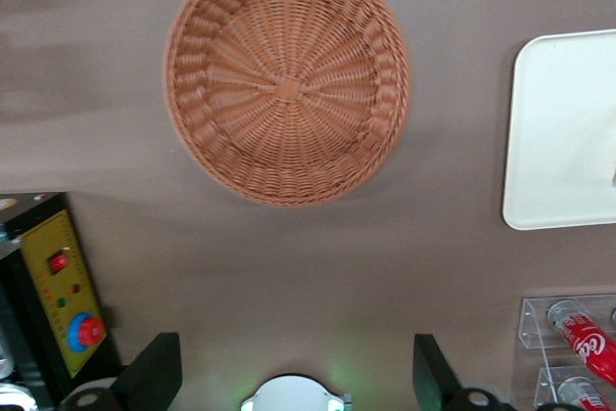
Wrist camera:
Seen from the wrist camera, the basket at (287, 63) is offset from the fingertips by 4 centimeters left.
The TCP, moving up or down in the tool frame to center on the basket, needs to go 18 centimeters up.
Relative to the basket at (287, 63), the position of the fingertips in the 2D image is lower.
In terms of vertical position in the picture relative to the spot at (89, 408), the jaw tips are further up.
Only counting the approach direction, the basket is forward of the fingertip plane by 37 centimeters.
